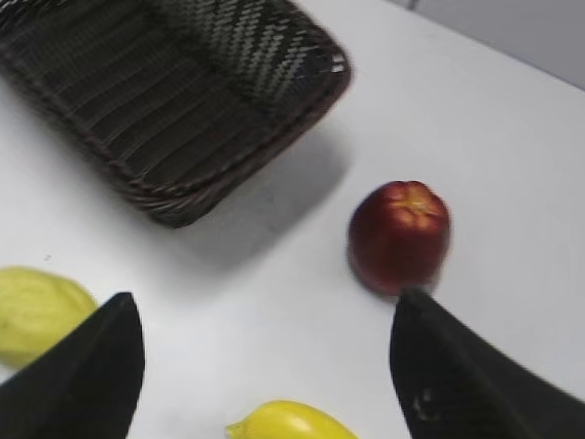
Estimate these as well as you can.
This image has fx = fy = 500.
How far vertically does the black basket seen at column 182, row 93 sit from the gripper's forward line, in the gripper's own frame? In metres, please. Count up as positive.
=> 0.004
How much reach is still needed along the approach axis to get level with the black basket? In metres, please.
=> 0.314
Need to know: does aligning with the lemon require a leftward move of the jaws?
=> Yes.
Which way to the black basket from the tool tip, left or right?
=> left
